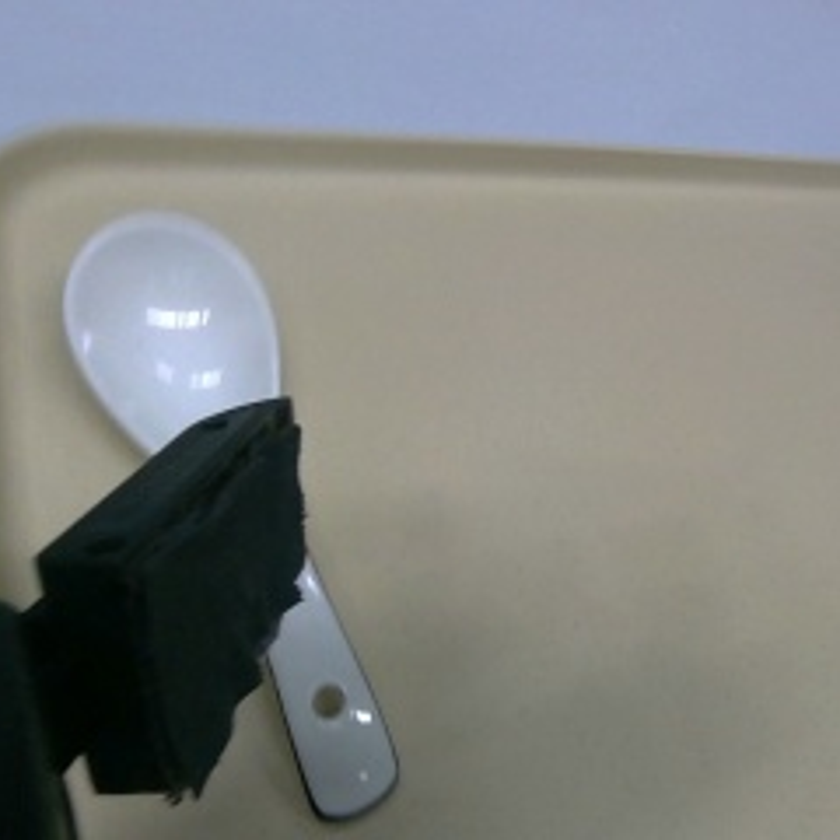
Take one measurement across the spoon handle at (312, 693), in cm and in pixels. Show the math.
True size ~ 1.5 cm
Endpoints: (286, 703), (362, 677)
Size in pixels = sqrt((362 - 286)**2 + (703 - 677)**2) = 80 px
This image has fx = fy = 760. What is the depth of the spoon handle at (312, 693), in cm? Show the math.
Distance = focal length * true size / size in pixels = 760 * 1.5 / 80 = 14.2 cm
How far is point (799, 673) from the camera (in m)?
0.19
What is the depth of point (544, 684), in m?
0.17
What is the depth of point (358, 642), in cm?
16.1
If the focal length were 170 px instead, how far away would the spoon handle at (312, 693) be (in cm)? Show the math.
Distance = focal length * true size / size in pixels = 170 * 1.5 / 80 = 3.2 cm
